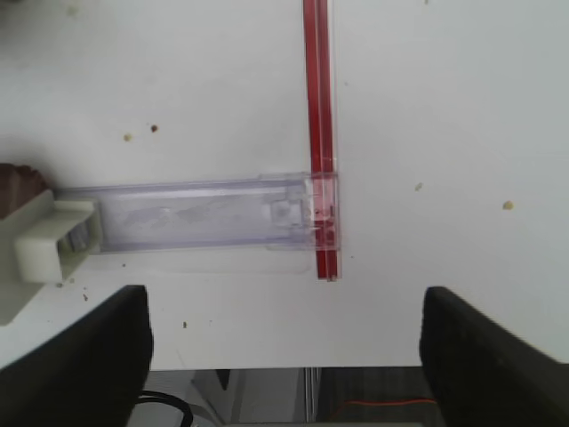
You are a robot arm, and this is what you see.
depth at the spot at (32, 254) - 17.3 cm
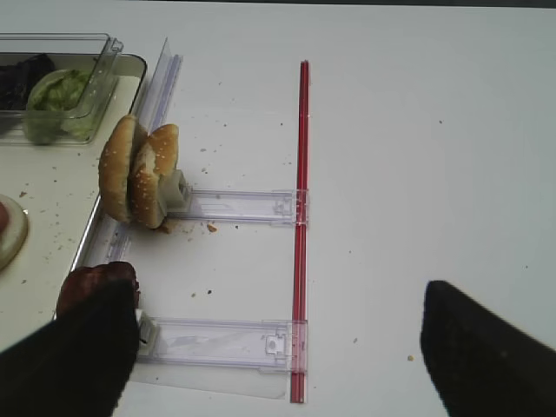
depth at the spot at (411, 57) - 54.8 cm
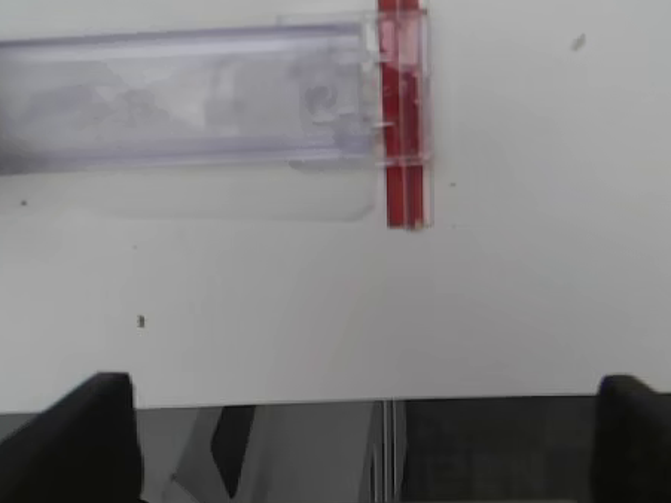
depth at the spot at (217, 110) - 19.0 cm
